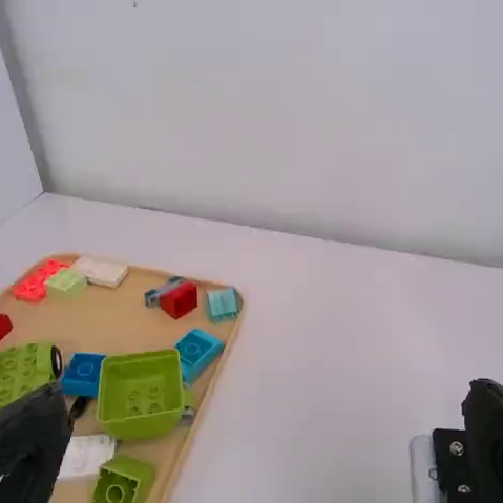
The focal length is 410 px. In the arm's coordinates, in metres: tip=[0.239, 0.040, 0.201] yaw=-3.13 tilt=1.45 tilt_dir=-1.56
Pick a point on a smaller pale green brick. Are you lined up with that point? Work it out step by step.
Smaller pale green brick: pixel (66, 283)
Spot straight below the gripper: below the picture
Error right in the picture: about -0.215 m
Error up in the picture: about 0.308 m
Picture right, in the arm's axes = (cos(yaw), sin(yaw)) = (cos(-3.13), sin(-3.13)) = (-1.000, -0.012)
Picture up, in the arm's axes = (-sin(yaw), cos(yaw)) = (0.012, -1.000)
Move = error right * picture right + error up * picture up = -0.215 * (-1.000, -0.012) + 0.308 * (0.012, -1.000) = (0.219, -0.305) m
New position = tip + move = (0.239, 0.040) + (0.219, -0.305) = (0.458, -0.265) m
Distance to move = sqrt(0.219^2 + (-0.305)^2) = 0.375 m
Lined up (within 0.02 m)? 0.375 >= 0.02, so no
